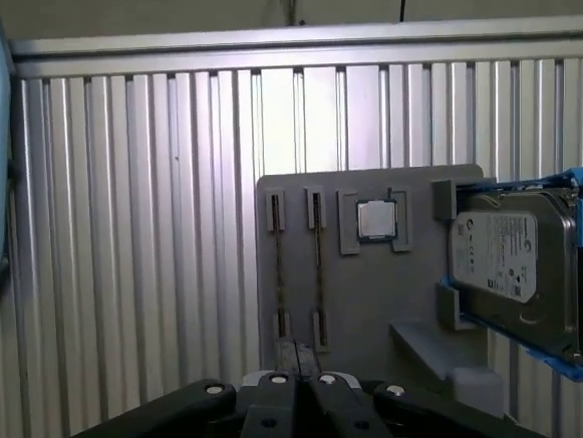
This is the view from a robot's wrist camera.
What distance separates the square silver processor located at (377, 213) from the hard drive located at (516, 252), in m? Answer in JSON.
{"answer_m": 0.116}
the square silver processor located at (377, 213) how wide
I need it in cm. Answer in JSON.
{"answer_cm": 3.3}
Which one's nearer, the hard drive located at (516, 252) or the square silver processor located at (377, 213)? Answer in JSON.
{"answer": "hard drive"}
